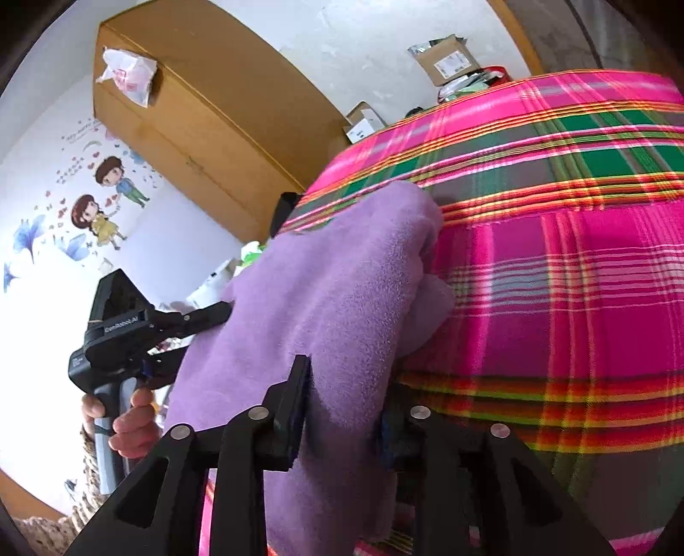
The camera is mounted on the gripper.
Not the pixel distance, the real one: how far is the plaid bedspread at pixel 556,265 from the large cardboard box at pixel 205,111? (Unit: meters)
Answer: The distance is about 1.133 meters.
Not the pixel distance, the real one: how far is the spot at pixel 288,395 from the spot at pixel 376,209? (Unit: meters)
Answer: The distance is about 0.122 meters.
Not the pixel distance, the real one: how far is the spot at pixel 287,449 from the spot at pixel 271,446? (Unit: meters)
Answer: The distance is about 0.005 meters.
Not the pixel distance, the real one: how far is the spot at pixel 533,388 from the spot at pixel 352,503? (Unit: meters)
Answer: The distance is about 0.089 meters.
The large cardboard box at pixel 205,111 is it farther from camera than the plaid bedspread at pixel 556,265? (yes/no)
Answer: Yes
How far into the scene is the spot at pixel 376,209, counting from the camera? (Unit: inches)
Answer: About 6.3 inches.
